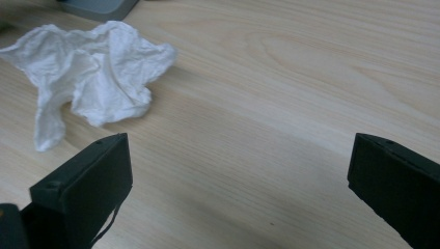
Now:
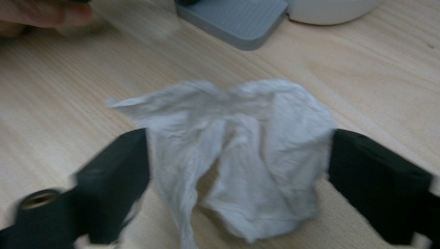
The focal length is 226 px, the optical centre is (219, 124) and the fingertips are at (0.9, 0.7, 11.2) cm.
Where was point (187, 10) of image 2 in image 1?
[64, 4]
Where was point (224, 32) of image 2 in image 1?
[91, 12]
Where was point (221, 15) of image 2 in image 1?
[88, 2]
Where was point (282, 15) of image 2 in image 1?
out of view
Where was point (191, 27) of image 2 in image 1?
[73, 17]
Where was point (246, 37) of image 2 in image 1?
[105, 12]
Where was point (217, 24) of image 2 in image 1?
[84, 7]
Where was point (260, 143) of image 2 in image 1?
[110, 68]
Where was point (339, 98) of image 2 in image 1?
[177, 38]
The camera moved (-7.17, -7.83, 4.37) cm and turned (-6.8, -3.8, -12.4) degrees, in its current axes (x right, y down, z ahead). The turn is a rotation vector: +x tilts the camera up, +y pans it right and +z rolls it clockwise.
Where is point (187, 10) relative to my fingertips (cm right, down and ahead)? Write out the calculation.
Same point in image 1: (64, 4)
Lens distortion: small
Corrected for the turn = (64, 4) rotated by (6.8, 3.8, 12.4) degrees = (106, -58)
Parallax in x = 106 - 187 = -81 px
Pixels from centre = 106 - 219 = -113 px
Depth = (focal length * move right - pixels from centre * move ahead) / parallax = (226 * (-7.17) - (-113) * 4.37) / (-81) = (-1620.42 - (-493.81)) / (-81) = -1126.61 / (-81) = 13.9 cm
Right of the camera = (x - centre x) * depth / focal length = (187 - 219) * 13.9 / 226 = -2.0 cm
Down from the camera = (y - centre y) * depth / focal length = (10 - 124) * 13.9 / 226 = -7.0 cm
From the fingertips = (right, down, depth) - fingertips = (-2.0, -7.0, 13.9) - (0.9, 0.7, 11.2) = (-2.9, -7.7, 2.7) cm
Between the fingers? no
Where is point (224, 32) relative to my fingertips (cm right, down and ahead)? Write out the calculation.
Same point in image 1: (91, 12)
Lens distortion: small
Corrected for the turn = (91, 12) rotated by (6.8, 3.8, 12.4) degrees = (132, -44)
Parallax in x = 132 - 224 = -92 px
Pixels from centre = 132 - 219 = -87 px
Depth = (focal length * move right - pixels from centre * move ahead) / parallax = (226 * (-7.17) - (-87) * 4.37) / (-92) = (-1620.42 - (-380.19)) / (-92) = -1240.23 / (-92) = 13.5 cm
Right of the camera = (x - centre x) * depth / focal length = (224 - 219) * 13.5 / 226 = 0.3 cm
Down from the camera = (y - centre y) * depth / focal length = (32 - 124) * 13.5 / 226 = -5.5 cm
From the fingertips = (right, down, depth) - fingertips = (0.3, -5.5, 13.5) - (0.9, 0.7, 11.2) = (-0.6, -6.2, 2.3) cm
Between the fingers? no
